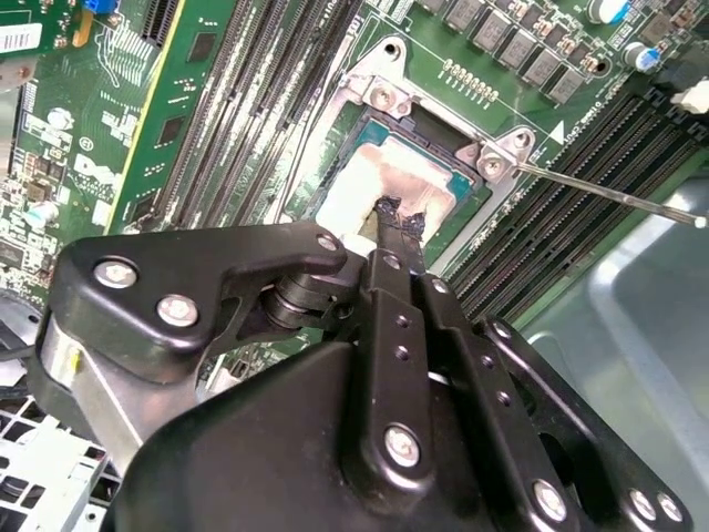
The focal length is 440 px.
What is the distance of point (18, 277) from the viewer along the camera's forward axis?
206 mm

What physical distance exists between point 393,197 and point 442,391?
0.298 ft

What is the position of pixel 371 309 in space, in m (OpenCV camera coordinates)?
(0.004, 0.010, 0.093)

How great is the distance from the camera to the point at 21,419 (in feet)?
0.77

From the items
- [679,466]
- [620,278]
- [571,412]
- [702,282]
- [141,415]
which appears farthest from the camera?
[620,278]

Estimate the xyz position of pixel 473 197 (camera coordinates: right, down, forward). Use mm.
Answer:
(47, -26, 170)

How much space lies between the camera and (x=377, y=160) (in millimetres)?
157

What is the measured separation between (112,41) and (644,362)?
211 mm

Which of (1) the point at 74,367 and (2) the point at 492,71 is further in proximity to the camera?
(2) the point at 492,71

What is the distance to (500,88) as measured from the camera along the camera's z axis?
0.484 ft

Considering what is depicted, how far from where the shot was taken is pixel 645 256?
17.1 centimetres

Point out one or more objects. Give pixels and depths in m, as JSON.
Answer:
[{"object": "thin locking lever rod", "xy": [620, 196], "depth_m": 0.113}]

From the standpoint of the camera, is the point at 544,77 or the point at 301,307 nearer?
the point at 301,307

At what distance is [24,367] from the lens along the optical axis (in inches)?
9.92

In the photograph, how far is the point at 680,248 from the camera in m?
0.16

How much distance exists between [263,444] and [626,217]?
16.5 cm

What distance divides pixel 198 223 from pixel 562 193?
0.14 meters

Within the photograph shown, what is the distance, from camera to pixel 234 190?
171mm
